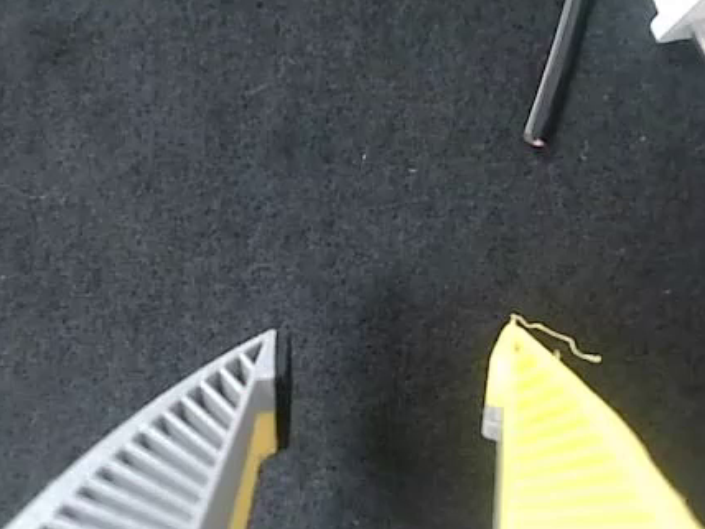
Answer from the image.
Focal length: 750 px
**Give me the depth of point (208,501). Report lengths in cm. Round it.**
The depth is 9 cm.

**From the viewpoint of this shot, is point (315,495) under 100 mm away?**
nope

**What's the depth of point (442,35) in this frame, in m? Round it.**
Around 0.14 m.

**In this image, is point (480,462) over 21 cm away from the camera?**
nope

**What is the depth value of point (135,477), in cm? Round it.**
About 9 cm.

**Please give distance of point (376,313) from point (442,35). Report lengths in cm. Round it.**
Best guess: 5 cm.

